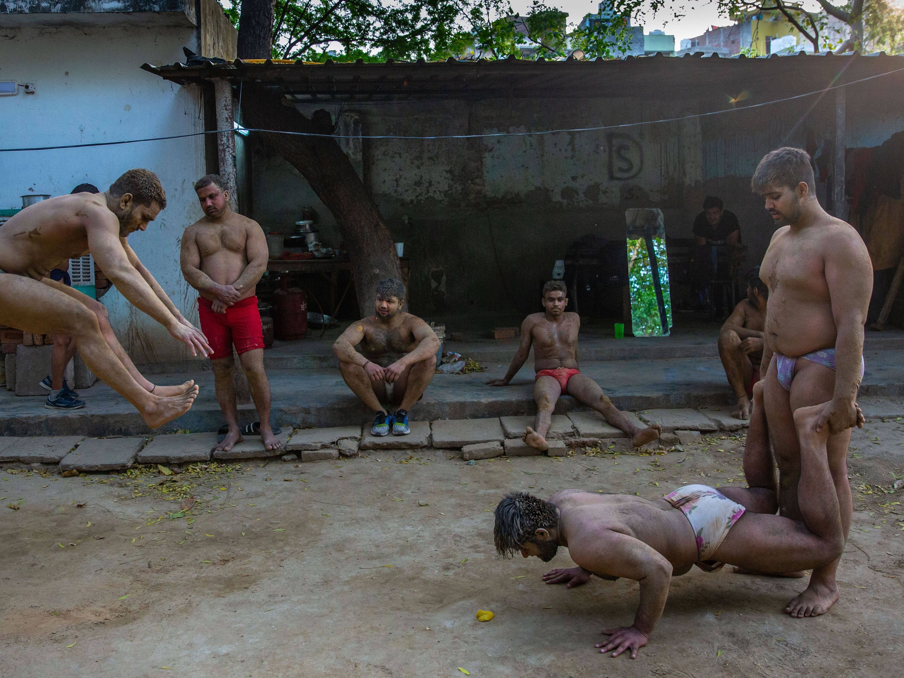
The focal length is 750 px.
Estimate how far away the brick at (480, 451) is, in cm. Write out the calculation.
Opposite edges: (462, 453), (503, 447)
True span ≈ 31.2 cm
Span in the image = √((503 - 462)² + (453 - 447)²) = 41 px
Depth = focal length · true span / span in the image = 750 · 31.2 / 41 = 570.7 cm
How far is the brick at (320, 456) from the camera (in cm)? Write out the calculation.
Opposite edges: (301, 456), (339, 453)
True span ≈ 29.0 cm
Span in the image = √((339 - 301)² + (456 - 453)²) = 38 px
Depth = focal length · true span / span in the image = 750 · 29.0 / 38 = 572.4 cm
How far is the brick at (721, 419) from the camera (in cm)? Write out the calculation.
Opposite edges: (702, 408), (743, 428)
True span ≈ 37.5 cm
Span in the image = √((743 - 702)² + (428 - 408)²) = 46 px
Depth = focal length · true span / span in the image = 750 · 37.5 / 46 = 611.4 cm
